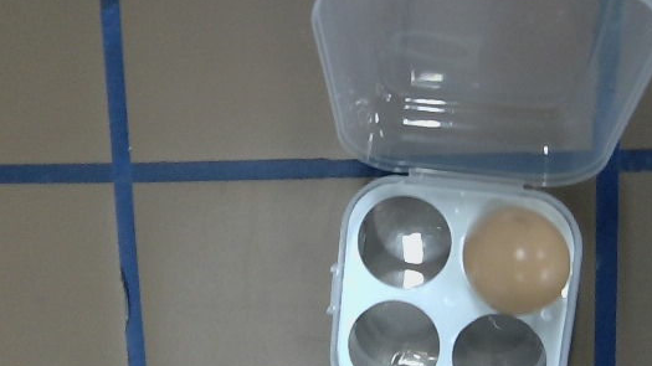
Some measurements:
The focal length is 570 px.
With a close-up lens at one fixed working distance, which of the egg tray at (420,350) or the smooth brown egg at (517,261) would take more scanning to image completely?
The egg tray

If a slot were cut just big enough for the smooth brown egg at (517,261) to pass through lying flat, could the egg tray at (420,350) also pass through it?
No

